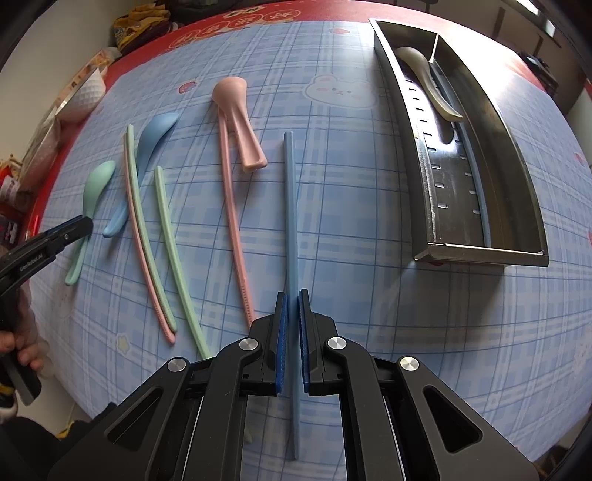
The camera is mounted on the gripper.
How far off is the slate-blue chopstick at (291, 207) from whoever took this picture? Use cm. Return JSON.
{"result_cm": 14.2}
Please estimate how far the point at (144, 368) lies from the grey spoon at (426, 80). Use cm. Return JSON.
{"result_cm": 35.5}
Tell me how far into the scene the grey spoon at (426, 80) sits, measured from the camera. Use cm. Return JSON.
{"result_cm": 15.1}
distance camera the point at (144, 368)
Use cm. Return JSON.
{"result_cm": 12.9}
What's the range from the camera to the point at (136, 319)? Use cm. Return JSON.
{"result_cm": 14.0}
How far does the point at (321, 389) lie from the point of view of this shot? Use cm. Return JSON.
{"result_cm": 6.4}
